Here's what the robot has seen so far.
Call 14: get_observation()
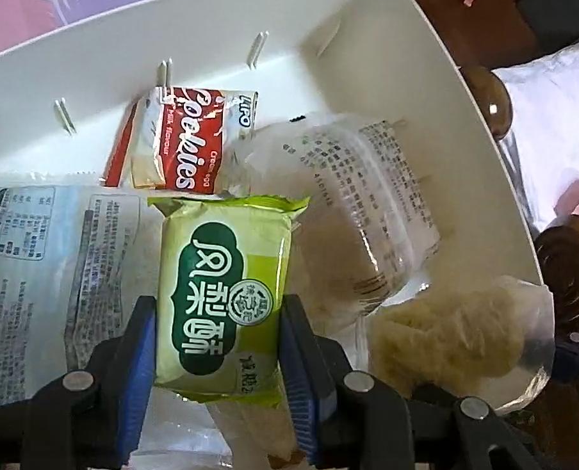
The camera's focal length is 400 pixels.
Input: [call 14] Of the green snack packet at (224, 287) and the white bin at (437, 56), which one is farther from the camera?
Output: The white bin is further away.
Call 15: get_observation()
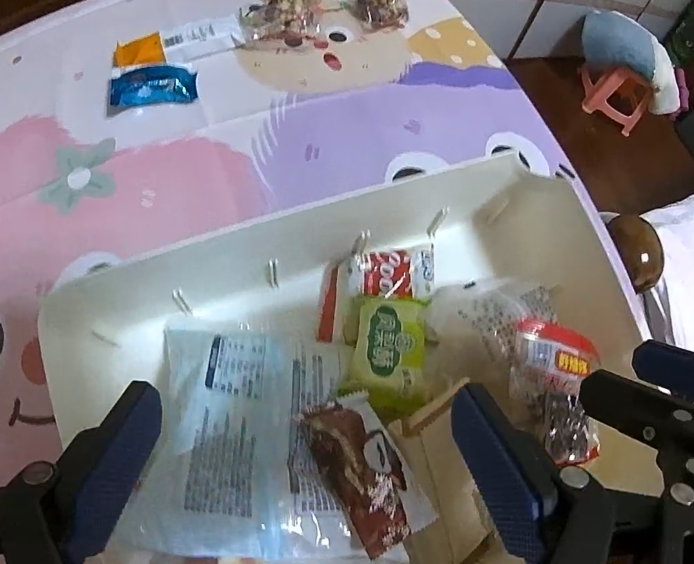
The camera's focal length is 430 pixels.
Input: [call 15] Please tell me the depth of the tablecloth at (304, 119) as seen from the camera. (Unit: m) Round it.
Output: Depth: 0.33 m.
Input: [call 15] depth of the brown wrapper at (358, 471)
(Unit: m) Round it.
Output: Approximately 0.18 m.
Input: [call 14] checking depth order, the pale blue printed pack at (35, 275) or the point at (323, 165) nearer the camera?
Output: The pale blue printed pack at (35, 275) is nearer.
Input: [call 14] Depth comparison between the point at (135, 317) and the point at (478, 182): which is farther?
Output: The point at (478, 182) is further away.
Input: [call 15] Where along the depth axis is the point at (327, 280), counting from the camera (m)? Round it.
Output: It's roughly 0.28 m from the lens.
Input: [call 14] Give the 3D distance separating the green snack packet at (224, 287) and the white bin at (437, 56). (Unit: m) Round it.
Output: My estimate is 0.17 m.
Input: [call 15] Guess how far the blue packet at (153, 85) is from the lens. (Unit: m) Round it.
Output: About 0.30 m from the camera.
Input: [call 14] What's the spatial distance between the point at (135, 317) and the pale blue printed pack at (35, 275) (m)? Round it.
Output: Around 0.07 m, point to point.
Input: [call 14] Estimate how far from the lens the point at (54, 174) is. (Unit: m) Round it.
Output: The point at (54, 174) sits about 0.19 m away.
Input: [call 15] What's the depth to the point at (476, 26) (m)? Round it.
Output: 1.16 m or so.
